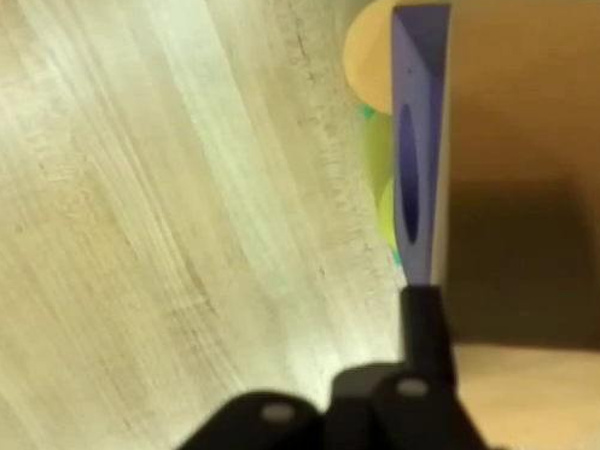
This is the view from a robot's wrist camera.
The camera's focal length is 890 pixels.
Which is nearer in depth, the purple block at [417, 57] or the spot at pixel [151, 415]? purple block at [417, 57]
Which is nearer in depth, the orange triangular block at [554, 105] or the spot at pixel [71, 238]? orange triangular block at [554, 105]
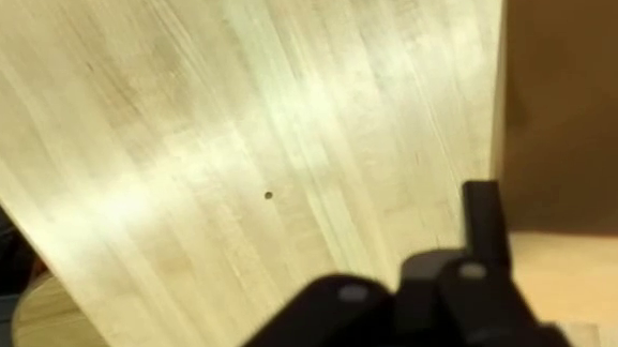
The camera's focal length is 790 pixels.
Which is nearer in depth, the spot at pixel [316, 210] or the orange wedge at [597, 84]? orange wedge at [597, 84]
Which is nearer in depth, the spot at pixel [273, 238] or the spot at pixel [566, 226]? spot at pixel [566, 226]
